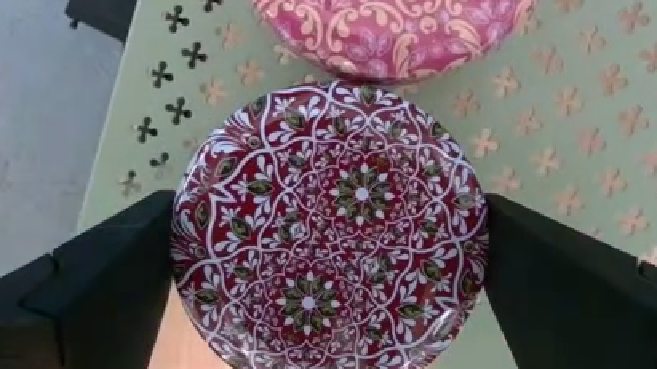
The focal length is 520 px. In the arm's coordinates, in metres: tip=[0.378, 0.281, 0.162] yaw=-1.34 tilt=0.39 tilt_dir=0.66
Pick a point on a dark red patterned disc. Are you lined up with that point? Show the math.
Dark red patterned disc: at (330, 238)
Spot straight below the gripper: (324, 215)
Gap right in the picture ~ 0.003 m
Gap up in the picture ~ -0.001 m
Picture right, in the arm's axes = (cos(yaw), sin(yaw)) = (cos(-1.34), sin(-1.34)) = (0.229, -0.973)
Picture up, in the arm's axes = (-sin(yaw), cos(yaw)) = (0.973, 0.229)
Move = gap right * picture right + gap up * picture up = 0.003 * (0.229, -0.973) + (-0.001) * (0.973, 0.229) = (0.000, -0.003) m
New position = tip + move = (0.378, 0.281) + (0.000, -0.003) = (0.378, 0.278) m
Length of the move = sqrt(0.000**2 + (-0.003)**2) = 0.003 m
Lined up (within 0.02 m)? 0.003 < 0.02, so yes
